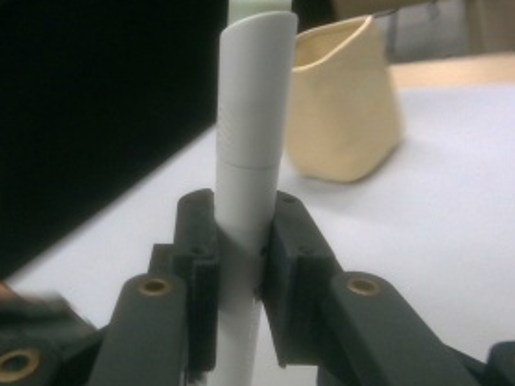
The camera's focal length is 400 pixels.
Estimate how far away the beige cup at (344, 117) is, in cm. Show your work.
Actual size ≈ 13.1 cm
Opposite edges: (344, 21), (344, 180)
Size in the image = 180 − 21 = 159 px
Distance = focal length × actual size / size in the image = 400 × 13.1 / 159 = 33.0 cm
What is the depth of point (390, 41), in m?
2.313
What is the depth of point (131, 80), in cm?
71.7
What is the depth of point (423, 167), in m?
0.312
